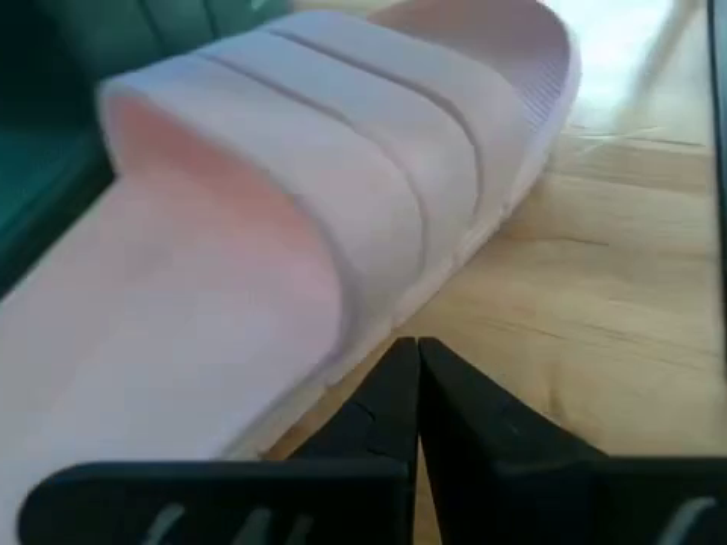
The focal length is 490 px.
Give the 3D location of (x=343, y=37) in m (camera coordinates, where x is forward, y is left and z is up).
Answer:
(0.132, 0.005, 0.064)

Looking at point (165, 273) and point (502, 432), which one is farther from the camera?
point (165, 273)

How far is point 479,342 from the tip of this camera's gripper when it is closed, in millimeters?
47

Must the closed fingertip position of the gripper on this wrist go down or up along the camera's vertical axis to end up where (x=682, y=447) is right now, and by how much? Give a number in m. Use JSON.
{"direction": "down", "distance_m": 0.029}

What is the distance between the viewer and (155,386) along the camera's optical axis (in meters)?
0.123

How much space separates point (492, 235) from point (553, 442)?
114 millimetres

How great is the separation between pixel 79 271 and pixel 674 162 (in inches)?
7.86

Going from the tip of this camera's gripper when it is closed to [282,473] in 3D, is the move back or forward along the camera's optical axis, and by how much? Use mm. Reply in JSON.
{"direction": "back", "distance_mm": 74}

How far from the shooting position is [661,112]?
183 mm

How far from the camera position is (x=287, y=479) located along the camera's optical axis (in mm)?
34

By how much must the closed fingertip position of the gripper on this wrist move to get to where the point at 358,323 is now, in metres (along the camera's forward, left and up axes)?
(0.002, 0.014, 0.008)

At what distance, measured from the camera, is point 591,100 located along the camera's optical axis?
0.190 meters

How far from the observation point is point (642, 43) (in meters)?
0.201

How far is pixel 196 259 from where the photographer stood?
136 mm

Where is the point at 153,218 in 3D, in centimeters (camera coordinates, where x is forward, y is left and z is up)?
(14.3, 6.1, 1.6)

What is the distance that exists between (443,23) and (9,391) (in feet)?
0.579

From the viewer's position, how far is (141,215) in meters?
0.144

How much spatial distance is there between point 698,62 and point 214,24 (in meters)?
0.193

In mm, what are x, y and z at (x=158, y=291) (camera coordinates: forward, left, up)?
(134, 56, -5)

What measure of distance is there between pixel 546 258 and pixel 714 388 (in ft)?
0.197

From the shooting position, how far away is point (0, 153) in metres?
0.175

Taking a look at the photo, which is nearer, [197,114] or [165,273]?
[197,114]

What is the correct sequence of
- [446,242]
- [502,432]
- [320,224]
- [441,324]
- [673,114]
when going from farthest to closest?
[673,114], [441,324], [446,242], [320,224], [502,432]

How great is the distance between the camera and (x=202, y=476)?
0.112ft

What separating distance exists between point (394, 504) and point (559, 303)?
133 millimetres

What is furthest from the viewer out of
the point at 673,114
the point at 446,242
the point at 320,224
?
the point at 673,114

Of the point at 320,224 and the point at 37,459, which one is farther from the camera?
the point at 37,459
